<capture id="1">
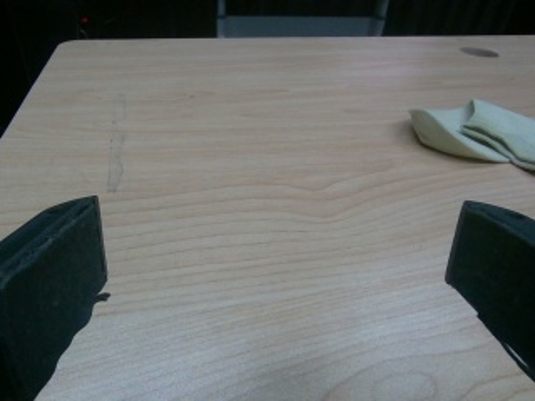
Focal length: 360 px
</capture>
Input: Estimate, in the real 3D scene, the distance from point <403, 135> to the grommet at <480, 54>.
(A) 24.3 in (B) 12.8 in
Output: (B)
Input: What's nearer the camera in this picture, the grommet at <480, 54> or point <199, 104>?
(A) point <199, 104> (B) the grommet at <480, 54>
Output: (A)
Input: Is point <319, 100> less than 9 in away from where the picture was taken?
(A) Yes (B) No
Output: (B)
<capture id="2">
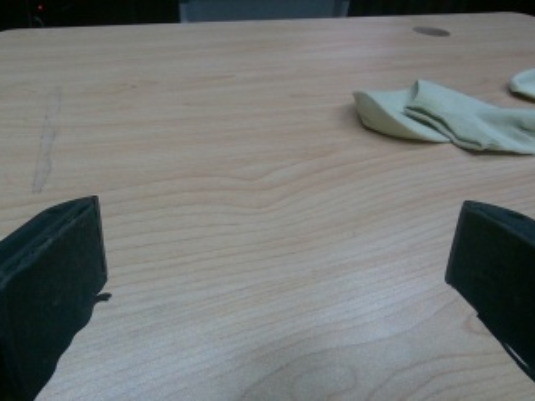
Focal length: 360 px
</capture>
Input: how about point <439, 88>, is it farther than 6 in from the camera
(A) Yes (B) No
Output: (A)
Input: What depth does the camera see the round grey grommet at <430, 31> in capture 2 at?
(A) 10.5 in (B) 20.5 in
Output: (B)
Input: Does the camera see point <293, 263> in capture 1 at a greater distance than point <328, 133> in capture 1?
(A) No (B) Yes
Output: (A)
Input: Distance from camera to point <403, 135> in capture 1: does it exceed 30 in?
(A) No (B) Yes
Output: (A)
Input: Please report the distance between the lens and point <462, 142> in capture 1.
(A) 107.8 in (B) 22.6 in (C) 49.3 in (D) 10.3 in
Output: (D)
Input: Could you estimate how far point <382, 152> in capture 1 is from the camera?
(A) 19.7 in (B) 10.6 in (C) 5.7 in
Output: (B)
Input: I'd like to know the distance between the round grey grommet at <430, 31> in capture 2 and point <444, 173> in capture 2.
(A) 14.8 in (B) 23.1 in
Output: (A)
